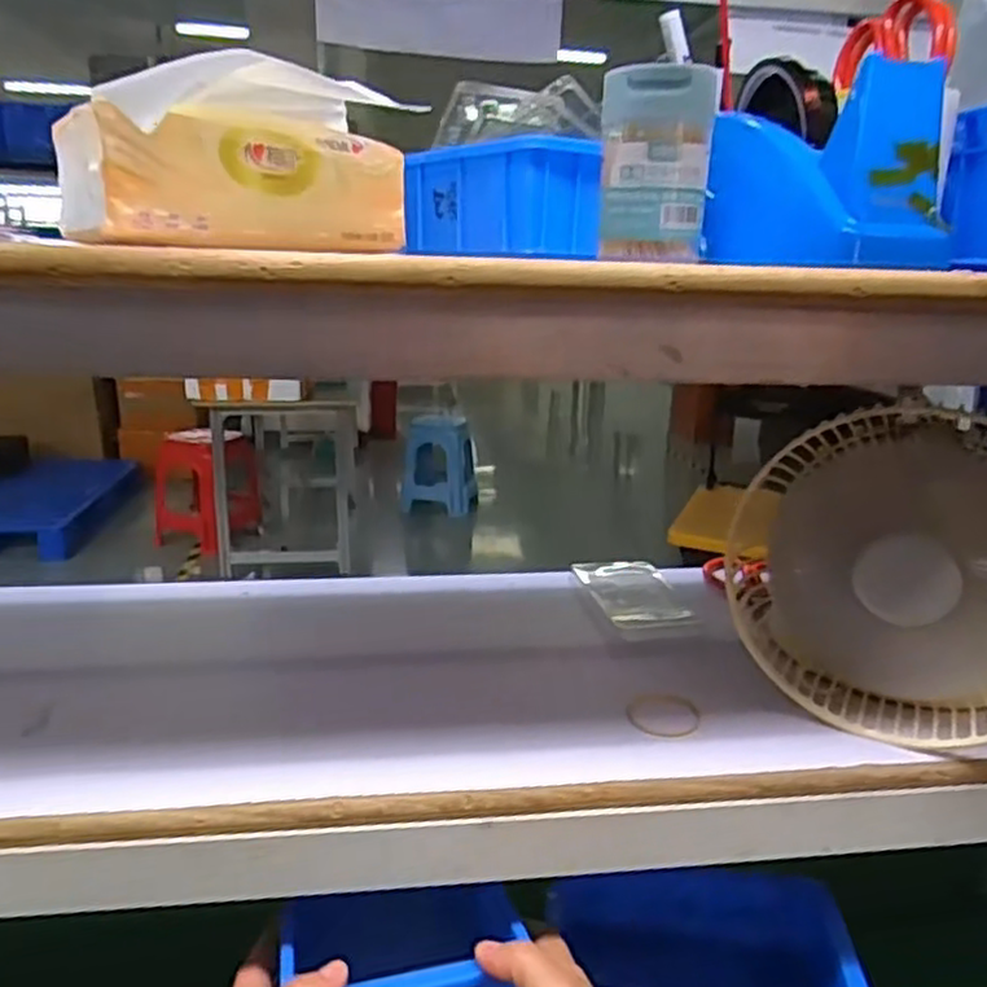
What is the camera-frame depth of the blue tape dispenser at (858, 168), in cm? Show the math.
Opposite edges: (710, 160), (939, 160)
True span across the view ~ 13.9 cm
Span in the image = 939 - 710 = 229 px
Focal length ~ 820 px
Distance from the camera = focal length * true span / span in the image = 820 * 13.9 / 229 = 49.8 cm
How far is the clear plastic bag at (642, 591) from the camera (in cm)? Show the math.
Opposite edges: (572, 565), (697, 622)
True span across the view ~ 11.4 cm
Span in the image = sqrt((697 - 572)**2 + (622 - 565)**2) = 137 px
Distance from the camera = focal length * true span / span in the image = 820 * 11.4 / 137 = 68.2 cm
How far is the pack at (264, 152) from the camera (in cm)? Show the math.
Opposite edges: (53, 145), (402, 155)
True span across the view ~ 15.3 cm
Span in the image = sqrt((402 - 53)**2 + (155 - 145)**2) = 349 px
Distance from the camera = focal length * true span / span in the image = 820 * 15.3 / 349 = 35.9 cm
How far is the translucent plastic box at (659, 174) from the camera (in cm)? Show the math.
Opposite edges: (663, 62), (652, 262)
True span across the view ~ 8.8 cm
Span in the image = sqrt((663 - 652)**2 + (262 - 62)**2) = 200 px
Distance from the camera = focal length * true span / span in the image = 820 * 8.8 / 200 = 36.1 cm
